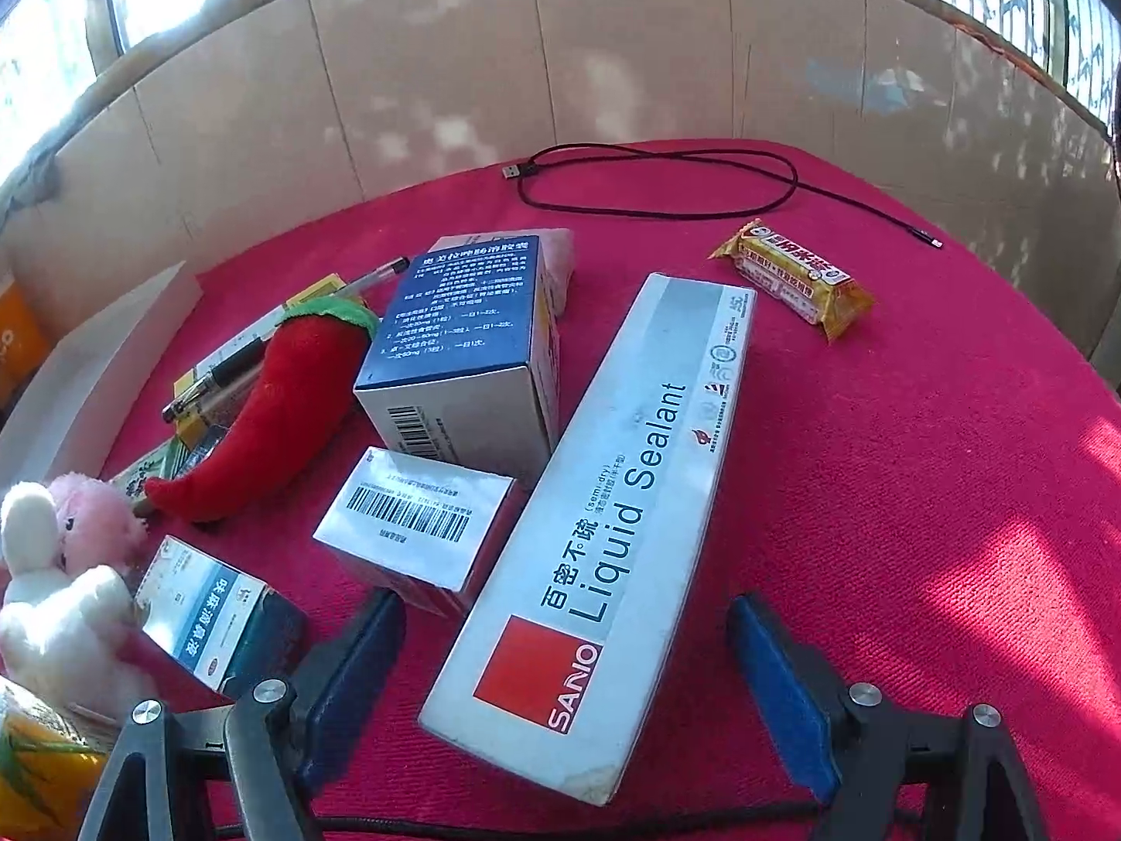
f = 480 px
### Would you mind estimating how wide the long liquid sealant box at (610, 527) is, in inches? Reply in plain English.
Width-wise, the long liquid sealant box at (610, 527) comes in at 1.7 inches.

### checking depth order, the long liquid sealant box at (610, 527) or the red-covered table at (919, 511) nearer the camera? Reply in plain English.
Checking the long liquid sealant box at (610, 527) against the red-covered table at (919, 511), the one with less depth is the long liquid sealant box.

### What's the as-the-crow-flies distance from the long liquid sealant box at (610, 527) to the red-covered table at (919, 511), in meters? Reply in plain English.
Measured point to point, the long liquid sealant box at (610, 527) and the red-covered table at (919, 511) are 0.111 meters apart.

